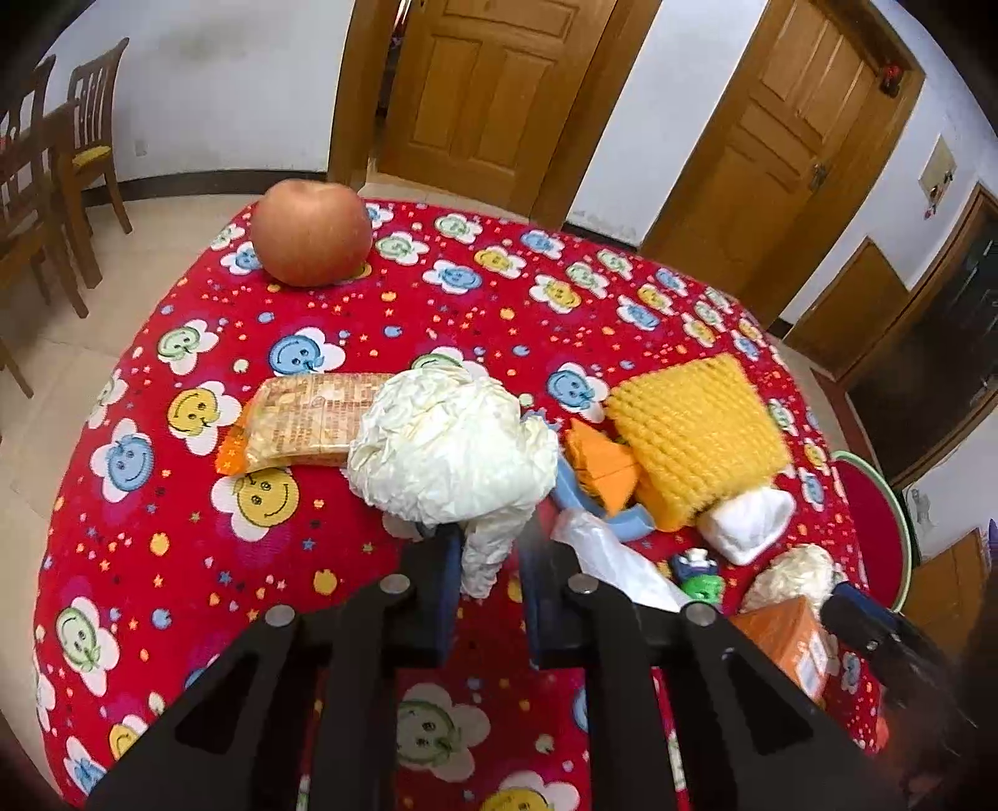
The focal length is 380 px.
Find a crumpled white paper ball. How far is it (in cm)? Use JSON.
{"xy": [453, 453], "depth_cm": 9.3}
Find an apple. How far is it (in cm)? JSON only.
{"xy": [312, 234], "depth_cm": 17.6}
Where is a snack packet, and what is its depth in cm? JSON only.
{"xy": [306, 422], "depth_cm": 13.3}
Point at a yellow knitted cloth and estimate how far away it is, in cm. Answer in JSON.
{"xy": [699, 437], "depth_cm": 15.1}
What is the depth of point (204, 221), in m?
1.053
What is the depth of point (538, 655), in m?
0.066
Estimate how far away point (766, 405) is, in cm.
27.0
